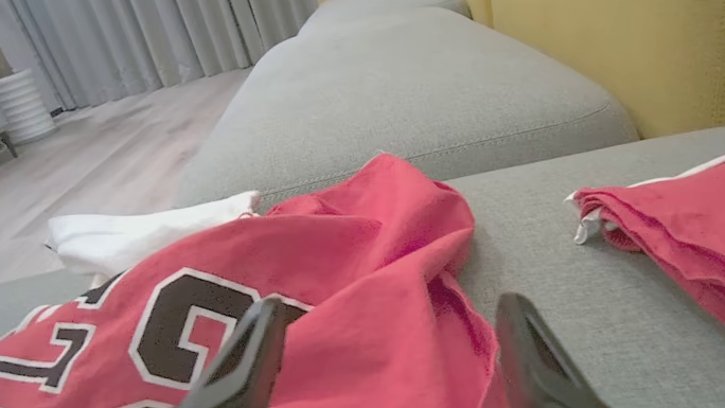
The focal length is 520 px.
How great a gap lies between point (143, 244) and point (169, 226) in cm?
1.5

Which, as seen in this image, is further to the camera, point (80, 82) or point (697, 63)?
point (80, 82)

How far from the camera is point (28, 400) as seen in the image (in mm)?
176

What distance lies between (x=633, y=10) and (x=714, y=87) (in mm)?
146

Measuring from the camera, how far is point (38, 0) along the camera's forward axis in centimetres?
355.2

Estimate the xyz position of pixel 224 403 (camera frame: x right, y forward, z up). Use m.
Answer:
(-0.022, 0.079, -0.031)

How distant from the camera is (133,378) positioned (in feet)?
0.575

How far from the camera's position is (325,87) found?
0.780m

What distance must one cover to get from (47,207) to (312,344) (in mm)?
2027

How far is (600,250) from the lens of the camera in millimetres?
255

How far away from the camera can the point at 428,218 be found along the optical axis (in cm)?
25.0

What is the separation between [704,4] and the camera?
482 millimetres

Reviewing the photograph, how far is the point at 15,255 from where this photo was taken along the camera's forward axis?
60.29 inches

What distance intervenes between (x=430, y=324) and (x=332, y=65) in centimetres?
79.3

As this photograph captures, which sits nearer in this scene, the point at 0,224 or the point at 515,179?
the point at 515,179

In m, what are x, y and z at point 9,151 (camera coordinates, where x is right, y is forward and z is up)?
(-1.962, 2.992, 0.289)

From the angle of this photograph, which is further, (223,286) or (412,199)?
(412,199)

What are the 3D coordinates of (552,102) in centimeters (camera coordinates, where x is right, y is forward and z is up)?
(21.3, 59.1, 11.3)

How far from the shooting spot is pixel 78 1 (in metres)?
3.555

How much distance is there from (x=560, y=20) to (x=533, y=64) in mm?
217

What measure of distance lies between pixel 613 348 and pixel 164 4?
3.861m

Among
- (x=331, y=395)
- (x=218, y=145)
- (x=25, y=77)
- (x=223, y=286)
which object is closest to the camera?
(x=331, y=395)

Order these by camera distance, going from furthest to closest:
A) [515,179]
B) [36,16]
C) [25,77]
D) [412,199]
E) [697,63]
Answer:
[36,16] > [25,77] > [697,63] > [515,179] > [412,199]
